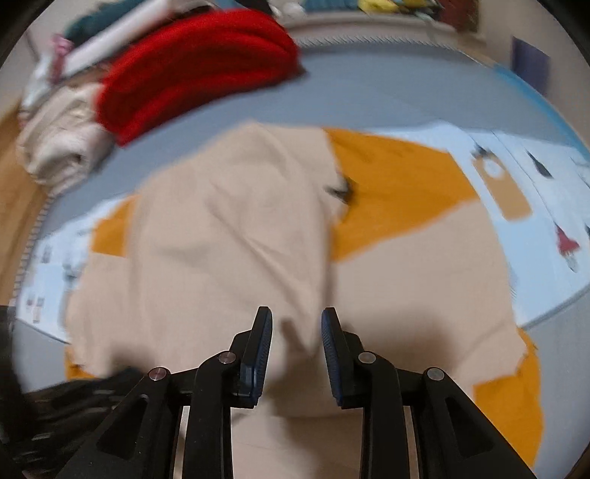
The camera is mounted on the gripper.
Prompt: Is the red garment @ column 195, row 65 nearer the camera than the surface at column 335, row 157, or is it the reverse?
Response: surface at column 335, row 157

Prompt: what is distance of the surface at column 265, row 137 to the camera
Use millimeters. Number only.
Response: 260

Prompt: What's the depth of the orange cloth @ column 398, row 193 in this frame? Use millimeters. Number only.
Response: 229

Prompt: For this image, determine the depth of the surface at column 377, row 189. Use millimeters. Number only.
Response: 236

